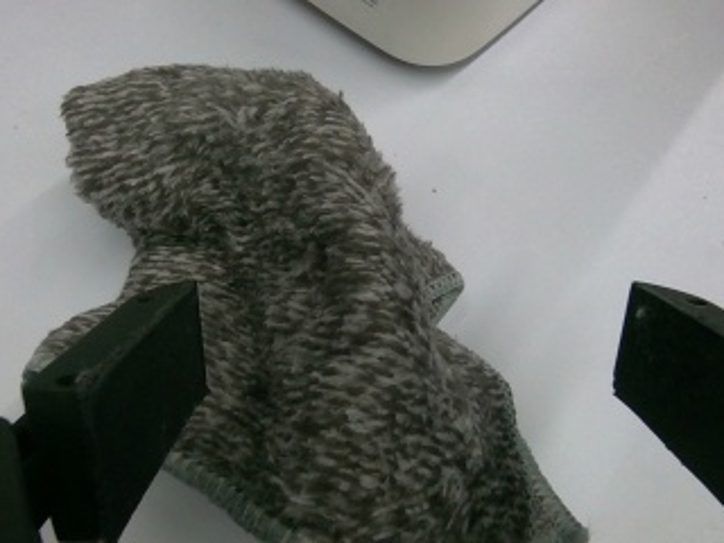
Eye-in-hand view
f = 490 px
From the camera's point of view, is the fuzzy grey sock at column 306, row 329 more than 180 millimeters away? No
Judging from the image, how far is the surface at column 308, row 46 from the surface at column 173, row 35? 62 millimeters
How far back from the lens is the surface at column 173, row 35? 226 millimeters
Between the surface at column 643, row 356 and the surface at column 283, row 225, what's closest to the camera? The surface at column 643, row 356
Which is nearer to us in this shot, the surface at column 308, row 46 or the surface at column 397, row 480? The surface at column 397, row 480
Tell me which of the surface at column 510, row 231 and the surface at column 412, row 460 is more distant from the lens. The surface at column 510, row 231
